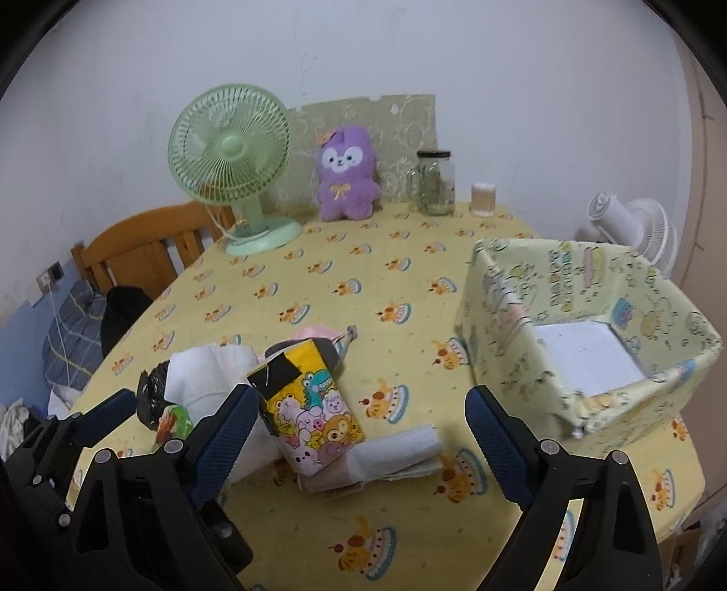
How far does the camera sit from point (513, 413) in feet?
0.405

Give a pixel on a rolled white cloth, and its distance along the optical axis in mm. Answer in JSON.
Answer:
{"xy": [400, 449], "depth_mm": 161}

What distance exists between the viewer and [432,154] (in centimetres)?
48.8

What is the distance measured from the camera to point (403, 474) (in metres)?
0.150

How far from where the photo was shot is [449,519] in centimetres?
13.0

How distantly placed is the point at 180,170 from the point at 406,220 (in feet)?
1.440

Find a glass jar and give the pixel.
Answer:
(435, 183)

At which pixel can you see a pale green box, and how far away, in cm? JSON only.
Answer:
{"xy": [508, 318], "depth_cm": 13.6}

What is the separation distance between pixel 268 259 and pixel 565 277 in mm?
441

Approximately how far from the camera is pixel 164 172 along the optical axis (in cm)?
61.1

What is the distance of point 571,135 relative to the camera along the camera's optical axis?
47.2 cm

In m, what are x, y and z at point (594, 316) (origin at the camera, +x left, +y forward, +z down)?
(-0.247, 0.221, 0.005)

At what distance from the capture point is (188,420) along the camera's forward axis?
0.524 feet

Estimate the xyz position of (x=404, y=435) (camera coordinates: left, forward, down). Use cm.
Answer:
(-2.8, 17.0, 8.1)

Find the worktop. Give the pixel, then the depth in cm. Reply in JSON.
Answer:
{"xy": [317, 291], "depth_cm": 36.1}

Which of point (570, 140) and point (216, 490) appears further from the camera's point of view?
point (570, 140)

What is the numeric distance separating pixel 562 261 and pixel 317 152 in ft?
1.976

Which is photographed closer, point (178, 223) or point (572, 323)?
point (572, 323)

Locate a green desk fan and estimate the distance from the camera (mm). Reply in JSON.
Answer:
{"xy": [231, 167], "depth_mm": 372}

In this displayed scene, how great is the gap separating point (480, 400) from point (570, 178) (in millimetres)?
798

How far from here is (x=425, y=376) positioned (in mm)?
229

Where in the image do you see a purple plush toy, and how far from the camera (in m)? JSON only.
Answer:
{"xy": [347, 175], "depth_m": 0.536}

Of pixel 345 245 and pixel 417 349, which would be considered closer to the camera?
pixel 417 349
